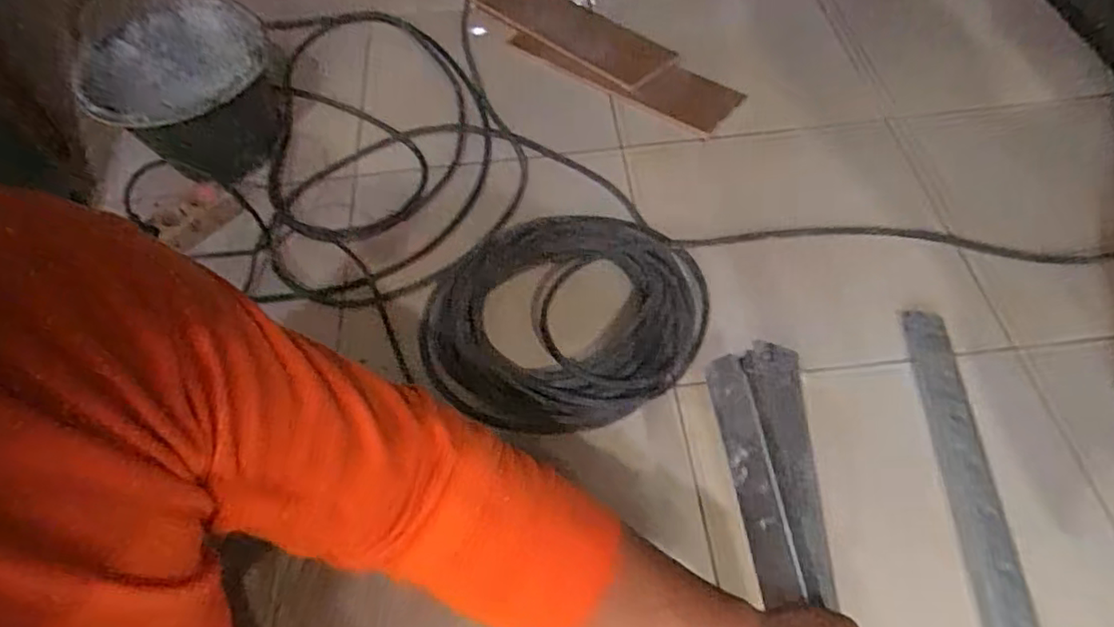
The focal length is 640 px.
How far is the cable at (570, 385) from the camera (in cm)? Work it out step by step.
Edge pixels: (418, 324), (706, 324)
True size ≈ 34.6 cm
Size in pixels = 706 - 418 = 288 px
Distance from the camera = focal length · true size / size in pixels = 640 · 34.6 / 288 = 76.9 cm
